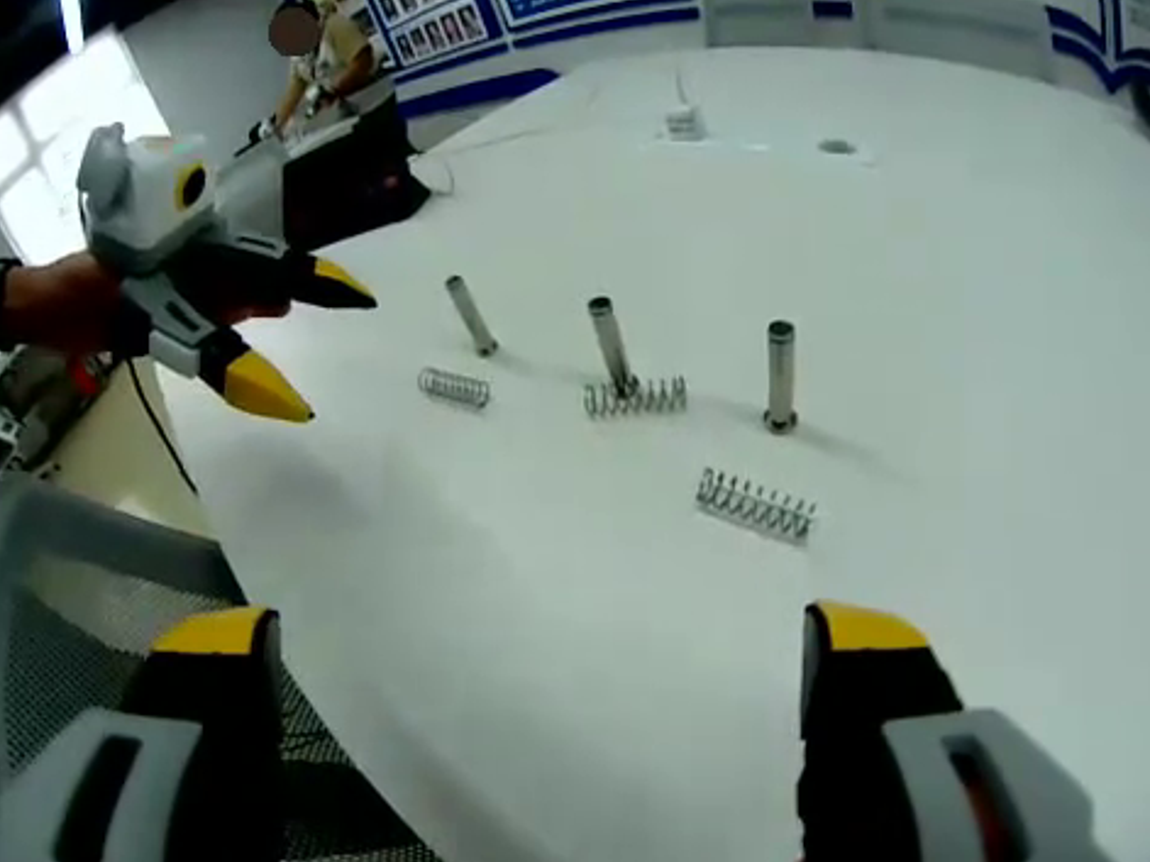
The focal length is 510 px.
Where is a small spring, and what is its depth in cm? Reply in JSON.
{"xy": [658, 396], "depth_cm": 26.4}
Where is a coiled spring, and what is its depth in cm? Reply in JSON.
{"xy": [726, 499], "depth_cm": 20.3}
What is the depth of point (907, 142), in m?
0.392
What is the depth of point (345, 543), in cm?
25.6
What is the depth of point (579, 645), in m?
0.181
